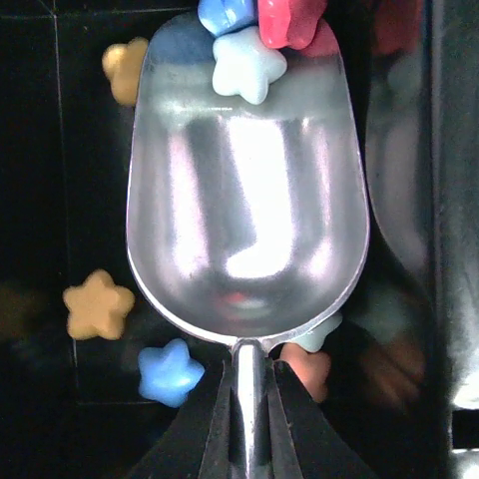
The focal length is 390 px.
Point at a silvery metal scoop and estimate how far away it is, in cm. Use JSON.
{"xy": [246, 217], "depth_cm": 11.4}
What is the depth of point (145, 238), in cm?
11.0
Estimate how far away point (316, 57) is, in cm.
11.7
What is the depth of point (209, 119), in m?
0.122
